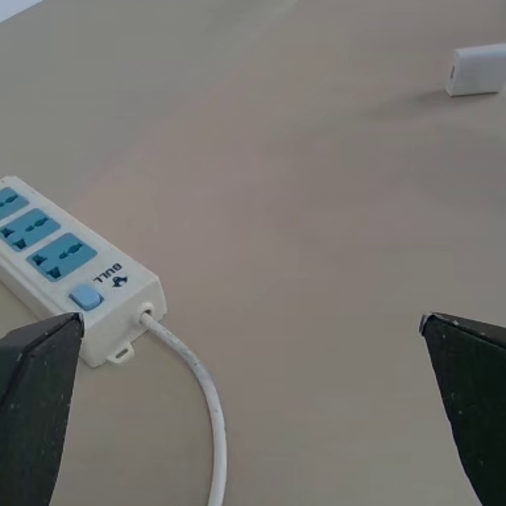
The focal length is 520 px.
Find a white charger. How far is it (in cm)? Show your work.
Pixel: (480, 71)
Opposite edges: (482, 45), (486, 92)
Size in pixels = sqrt((486 - 482)^2 + (92 - 45)^2) = 47 px
Actual size ≈ 4.0 cm
Distance from the camera = focal length * actual size / size in pixels = 520 * 4.0 / 47 = 44.3 cm
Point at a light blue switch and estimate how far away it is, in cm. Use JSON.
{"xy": [84, 295], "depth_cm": 27.2}
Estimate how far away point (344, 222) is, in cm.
36.0
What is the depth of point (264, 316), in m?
0.31
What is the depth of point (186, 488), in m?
0.23
